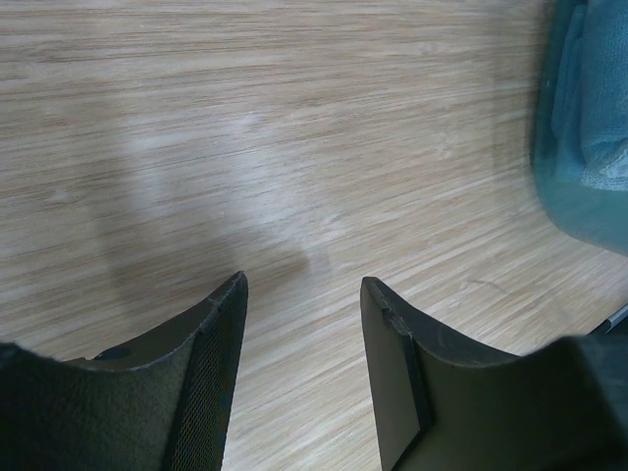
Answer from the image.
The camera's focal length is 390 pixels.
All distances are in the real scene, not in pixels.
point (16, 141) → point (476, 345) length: 132 mm
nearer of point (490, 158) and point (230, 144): Point (230, 144)
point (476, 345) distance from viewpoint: 81 mm
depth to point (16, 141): 108 mm
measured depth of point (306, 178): 160 mm
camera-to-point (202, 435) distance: 86 mm
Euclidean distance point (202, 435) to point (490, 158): 206 mm
